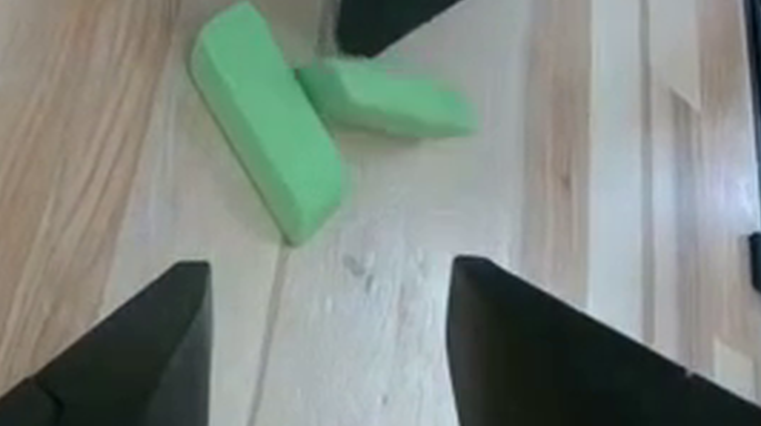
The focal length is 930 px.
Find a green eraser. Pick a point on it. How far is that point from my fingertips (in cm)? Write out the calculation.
Where the fingertips would meet: at (341, 297), depth ≈ 11.0 cm
Green eraser: at (244, 81), depth ≈ 22.3 cm
Forward = object depth - fingertip depth = 22.3 - 11.0 = 11.3 cm
Right of the fingertips ≈ -1.3 cm
Down from the fingertips ≈ -3.2 cm
Distance = √(forward² + right² + down²) = √(11.3² + (-1.3)² + (-3.2)²) = 11.8 cm
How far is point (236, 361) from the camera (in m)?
0.21
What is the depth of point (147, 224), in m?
0.21
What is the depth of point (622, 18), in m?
0.39
